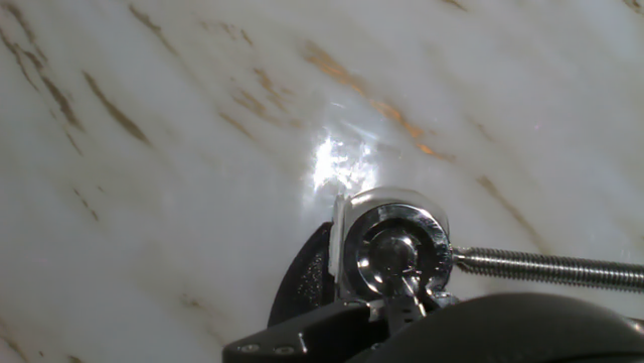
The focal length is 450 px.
How far away does pixel (163, 45) sit from the point where this was shot?
=> Around 32.8 cm
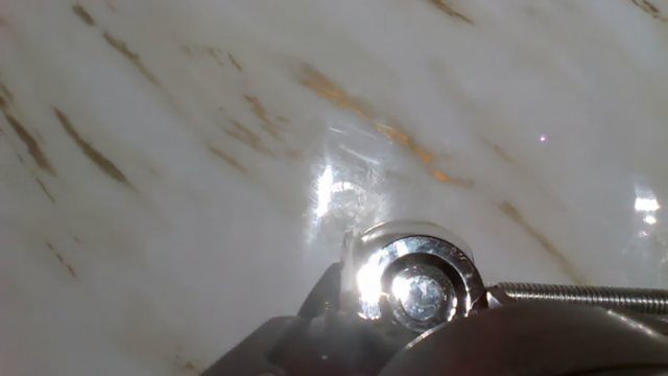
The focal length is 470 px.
How far away does pixel (405, 100) sit from the point where this was shot?
=> Around 30.2 cm
